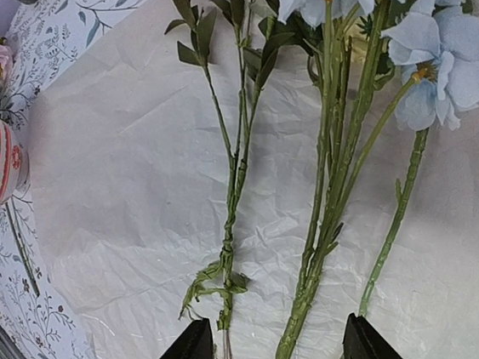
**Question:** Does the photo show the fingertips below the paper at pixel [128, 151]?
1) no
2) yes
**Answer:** 2) yes

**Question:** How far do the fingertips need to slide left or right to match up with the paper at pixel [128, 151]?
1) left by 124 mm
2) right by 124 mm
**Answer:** 1) left by 124 mm

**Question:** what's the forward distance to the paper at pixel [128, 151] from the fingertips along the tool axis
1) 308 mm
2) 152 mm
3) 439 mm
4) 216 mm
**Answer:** 2) 152 mm

